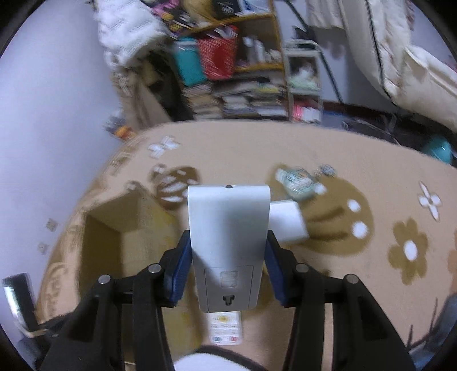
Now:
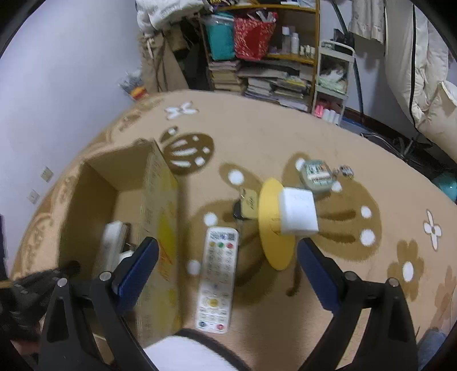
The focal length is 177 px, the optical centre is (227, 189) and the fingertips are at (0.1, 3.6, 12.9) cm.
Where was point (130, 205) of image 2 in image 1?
[132, 245]
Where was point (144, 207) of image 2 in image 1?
[144, 247]
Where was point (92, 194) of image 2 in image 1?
[98, 240]
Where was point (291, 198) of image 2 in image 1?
[275, 212]
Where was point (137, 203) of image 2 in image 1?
[137, 244]
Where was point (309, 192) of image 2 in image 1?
[291, 201]
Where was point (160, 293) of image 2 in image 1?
[173, 317]
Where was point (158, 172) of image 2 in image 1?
[150, 213]
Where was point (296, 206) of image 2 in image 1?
[281, 219]
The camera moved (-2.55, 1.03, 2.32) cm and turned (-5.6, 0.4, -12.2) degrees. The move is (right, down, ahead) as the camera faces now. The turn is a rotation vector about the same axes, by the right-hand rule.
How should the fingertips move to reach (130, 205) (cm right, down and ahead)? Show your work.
Match in image 1: (132, 245)
Lens distortion: too large to triangulate
Depth by eye ≈ 28.7 cm
Right of the camera ≈ -17.8 cm
Down from the camera ≈ 2.9 cm
From the fingertips = (right, down, depth) - fingertips = (-17.8, 2.9, 28.7) - (0.1, 3.6, 12.9) = (-17.9, -0.7, 15.8) cm
Between the fingers? no
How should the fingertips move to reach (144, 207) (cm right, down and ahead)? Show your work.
Match in image 1: (144, 247)
Lens distortion: too large to triangulate
Depth by eye ≈ 16.2 cm
Right of the camera ≈ -8.3 cm
Down from the camera ≈ 1.8 cm
From the fingertips = (right, down, depth) - fingertips = (-8.3, 1.8, 16.2) - (0.1, 3.6, 12.9) = (-8.4, -1.8, 3.3) cm
Between the fingers? no
